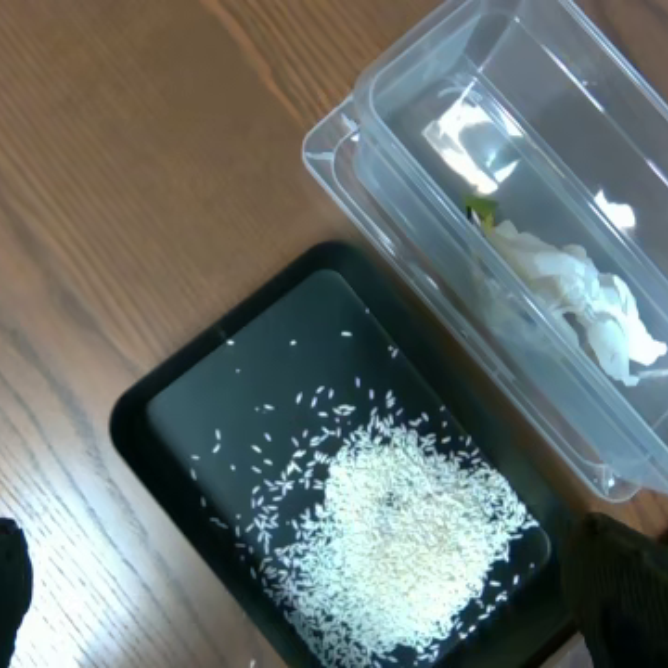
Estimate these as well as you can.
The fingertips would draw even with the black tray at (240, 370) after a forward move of twenty-seven centimetres.
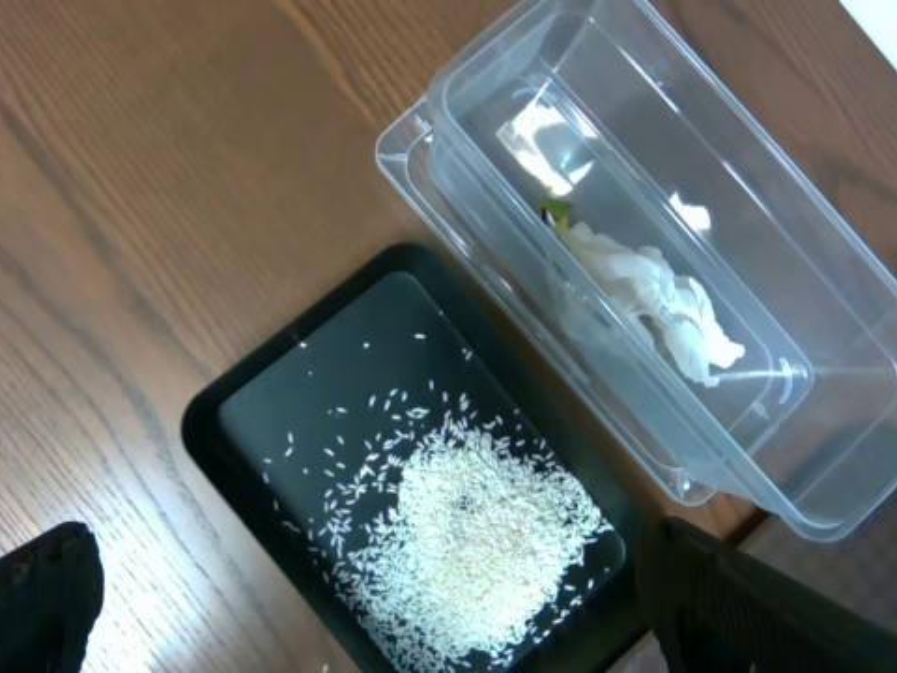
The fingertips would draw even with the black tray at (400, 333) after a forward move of twenty-nine centimetres.
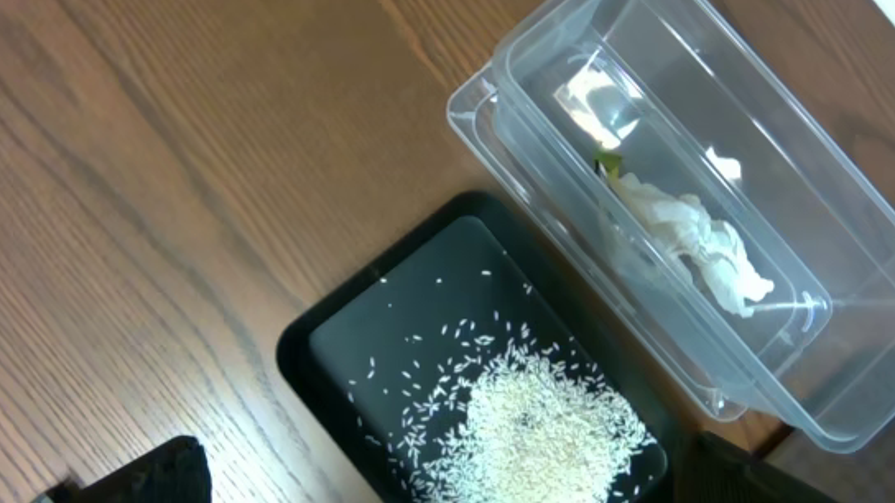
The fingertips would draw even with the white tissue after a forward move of twenty-six centimetres.
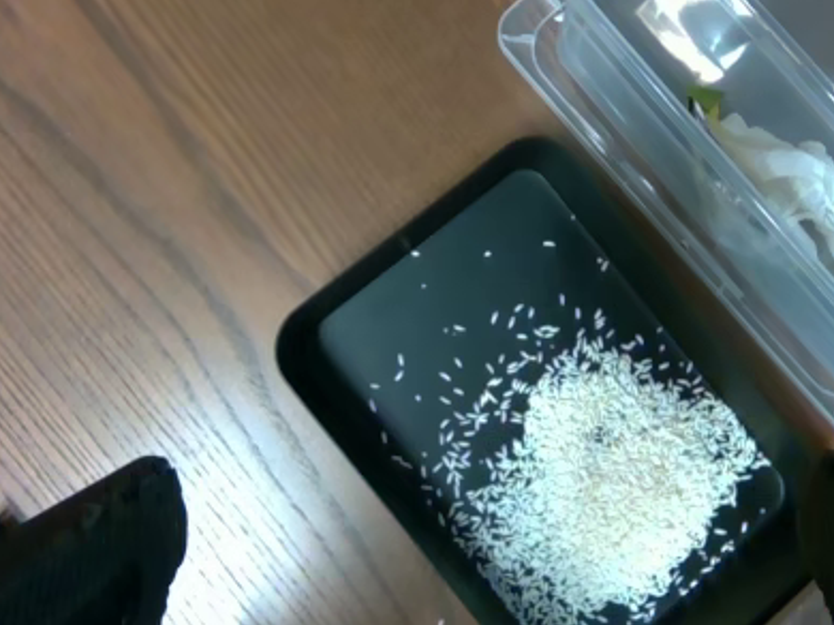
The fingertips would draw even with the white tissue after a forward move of twenty-six centimetres.
